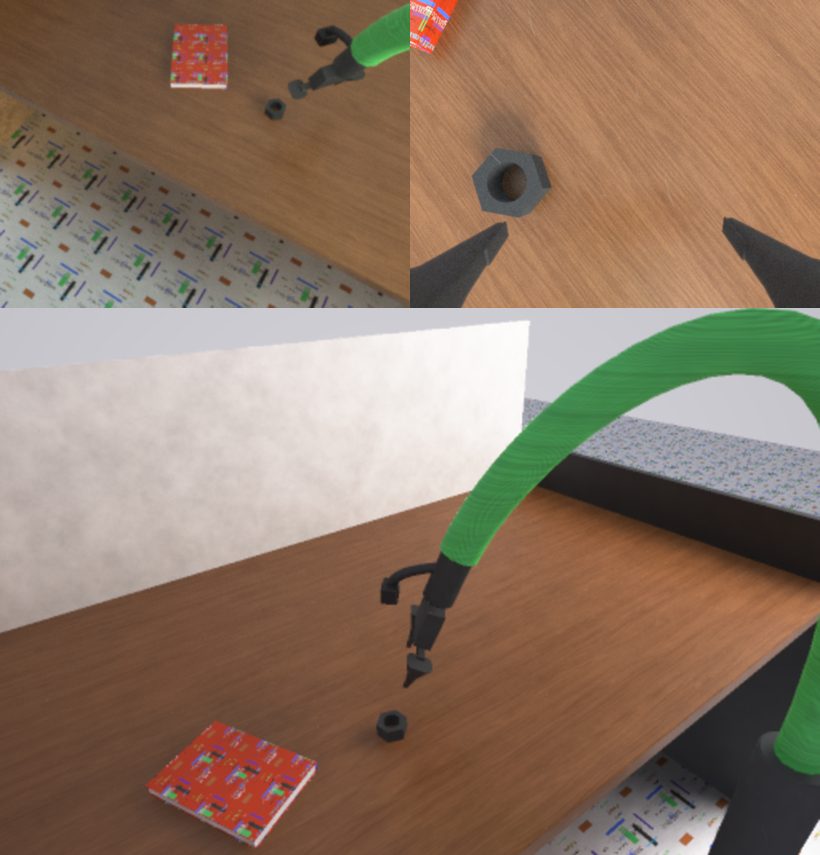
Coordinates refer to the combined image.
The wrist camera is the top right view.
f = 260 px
**camera to the nut at (x=494, y=183) distance pls
A) 12 centimetres
B) 17 centimetres**
B

**Estimate how far from the lens the spot at (x=670, y=96) is.
A) 18 centimetres
B) 12 centimetres
C) 40 centimetres
D) 27 centimetres**
A

**From where this photo was taken, how far away is the spot at (x=642, y=189)?
A) 17 centimetres
B) 4 centimetres
C) 2 centimetres
D) 8 centimetres**
A

**What's the camera's distance to the spot at (x=563, y=83)?
A) 12 centimetres
B) 29 centimetres
C) 18 centimetres
D) 46 centimetres**
C

**How far away does the spot at (x=709, y=42) sit from the point where this was shot?
A) 38 centimetres
B) 18 centimetres
C) 81 centimetres
D) 171 centimetres**
B

**Does the gap between the lens and the spot at (x=815, y=181) exceed 30 centimetres?
A) Yes
B) No**
B

**Camera distance of the spot at (x=682, y=257)?
A) 17 centimetres
B) 56 centimetres
C) 101 centimetres
D) 31 centimetres**
A

**From the camera, how far is the spot at (x=620, y=272)?
A) 33 centimetres
B) 17 centimetres**
B

